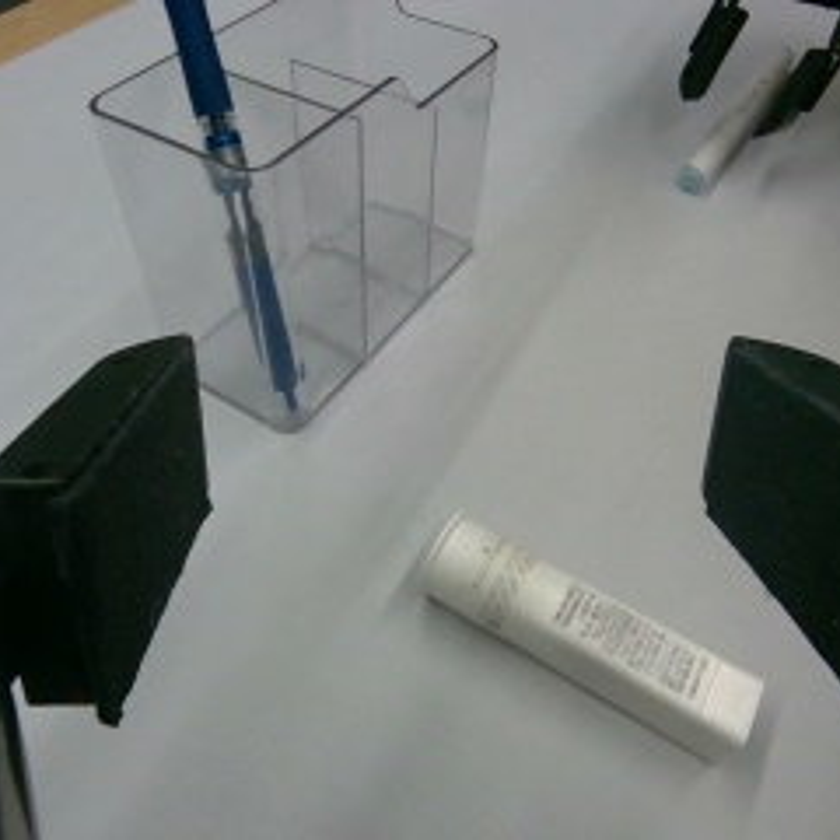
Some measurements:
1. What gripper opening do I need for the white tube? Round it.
2 cm
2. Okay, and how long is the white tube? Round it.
9 cm
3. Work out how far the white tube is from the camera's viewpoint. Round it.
19 cm
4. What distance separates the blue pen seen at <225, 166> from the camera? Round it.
18 cm
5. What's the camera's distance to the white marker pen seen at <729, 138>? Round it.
36 cm
